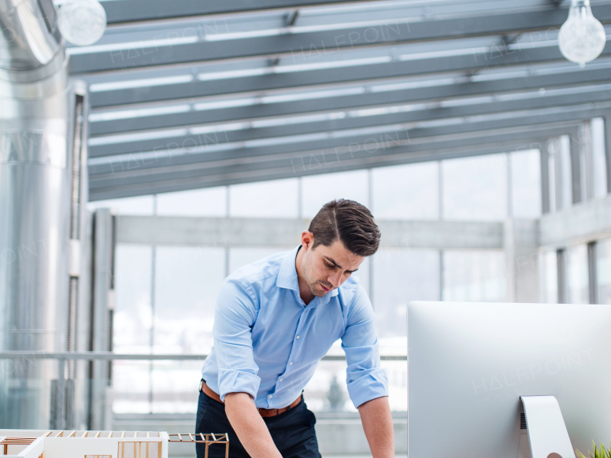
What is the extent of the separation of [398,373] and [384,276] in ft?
25.3

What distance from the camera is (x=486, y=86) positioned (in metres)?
7.74

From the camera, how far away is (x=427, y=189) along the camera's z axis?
11.7 metres

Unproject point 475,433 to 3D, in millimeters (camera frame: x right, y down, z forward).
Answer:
(380, 458, 1697)

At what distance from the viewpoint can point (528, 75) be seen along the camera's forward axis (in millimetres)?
7713

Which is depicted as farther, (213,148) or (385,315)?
(385,315)

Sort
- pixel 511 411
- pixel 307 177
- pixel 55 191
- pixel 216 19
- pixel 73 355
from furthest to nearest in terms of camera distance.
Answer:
1. pixel 307 177
2. pixel 216 19
3. pixel 55 191
4. pixel 73 355
5. pixel 511 411

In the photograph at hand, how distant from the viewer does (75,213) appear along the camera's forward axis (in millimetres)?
5810

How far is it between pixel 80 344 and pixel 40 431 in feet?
23.5

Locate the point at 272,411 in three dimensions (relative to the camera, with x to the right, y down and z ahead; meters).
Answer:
(-0.10, 0.56, 2.31)

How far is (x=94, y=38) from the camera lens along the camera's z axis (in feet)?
11.2

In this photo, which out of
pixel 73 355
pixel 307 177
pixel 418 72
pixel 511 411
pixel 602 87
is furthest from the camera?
pixel 307 177

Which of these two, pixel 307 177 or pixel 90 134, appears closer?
pixel 90 134

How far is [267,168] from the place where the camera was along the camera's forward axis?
1051 centimetres

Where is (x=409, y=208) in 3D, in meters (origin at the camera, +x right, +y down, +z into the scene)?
(1.59, -0.31, 11.64)

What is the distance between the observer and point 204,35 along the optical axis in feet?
19.8

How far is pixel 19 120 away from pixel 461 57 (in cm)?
423

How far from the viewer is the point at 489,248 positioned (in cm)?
1119

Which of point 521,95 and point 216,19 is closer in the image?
point 216,19

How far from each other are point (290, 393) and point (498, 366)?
2.61ft

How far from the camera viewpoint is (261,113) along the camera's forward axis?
7835 millimetres

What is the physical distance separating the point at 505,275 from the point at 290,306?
9.31 metres

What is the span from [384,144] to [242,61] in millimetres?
3730
